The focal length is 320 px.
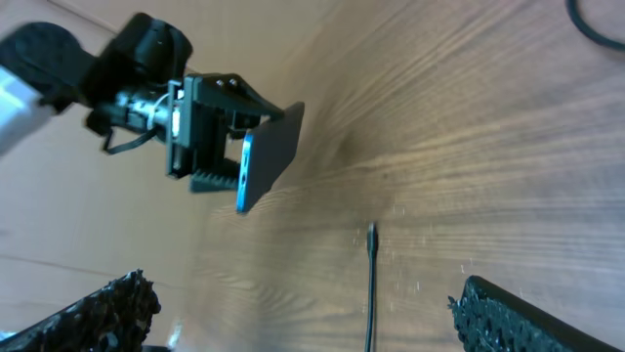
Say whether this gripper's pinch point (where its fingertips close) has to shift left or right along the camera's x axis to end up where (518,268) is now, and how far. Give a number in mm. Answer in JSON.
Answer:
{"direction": "right", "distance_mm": 132}

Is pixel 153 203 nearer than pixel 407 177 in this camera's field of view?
No

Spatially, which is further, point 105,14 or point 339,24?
point 105,14

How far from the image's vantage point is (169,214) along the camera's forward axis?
92.5cm

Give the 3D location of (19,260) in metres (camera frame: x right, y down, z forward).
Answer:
(-0.683, 0.202, 0.738)

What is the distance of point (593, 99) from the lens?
193 mm

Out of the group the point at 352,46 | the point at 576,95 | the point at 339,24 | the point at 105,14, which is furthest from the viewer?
the point at 105,14

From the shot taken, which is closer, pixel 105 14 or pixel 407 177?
pixel 407 177

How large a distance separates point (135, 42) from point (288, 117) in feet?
0.58

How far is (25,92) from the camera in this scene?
11.07 inches

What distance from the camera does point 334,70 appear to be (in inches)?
20.38

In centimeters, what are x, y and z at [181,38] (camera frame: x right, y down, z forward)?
(-14.3, -15.1, 35.0)

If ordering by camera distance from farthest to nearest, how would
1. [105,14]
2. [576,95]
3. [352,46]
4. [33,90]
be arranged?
1. [105,14]
2. [352,46]
3. [33,90]
4. [576,95]

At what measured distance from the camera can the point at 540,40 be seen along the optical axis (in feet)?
0.76

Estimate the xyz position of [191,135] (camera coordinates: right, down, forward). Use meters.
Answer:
(-0.110, -0.036, 0.296)

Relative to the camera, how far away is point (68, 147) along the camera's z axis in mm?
834

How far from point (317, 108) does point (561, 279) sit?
1.345 ft

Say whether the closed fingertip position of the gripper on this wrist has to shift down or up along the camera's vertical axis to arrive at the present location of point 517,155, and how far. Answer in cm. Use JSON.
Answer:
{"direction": "up", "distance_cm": 4.8}

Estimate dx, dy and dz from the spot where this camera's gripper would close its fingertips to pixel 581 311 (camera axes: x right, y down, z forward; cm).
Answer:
(14.5, 3.8, 7.3)

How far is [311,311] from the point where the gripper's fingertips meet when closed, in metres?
0.30

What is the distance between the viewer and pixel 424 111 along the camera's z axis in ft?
1.03

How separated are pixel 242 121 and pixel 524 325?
34.7 cm

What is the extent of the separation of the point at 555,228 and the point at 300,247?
0.30m

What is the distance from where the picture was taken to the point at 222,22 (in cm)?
75.6

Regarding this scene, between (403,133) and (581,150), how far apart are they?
0.16 metres

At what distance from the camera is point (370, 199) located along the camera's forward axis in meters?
0.34

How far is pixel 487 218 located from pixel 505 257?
3.0 cm
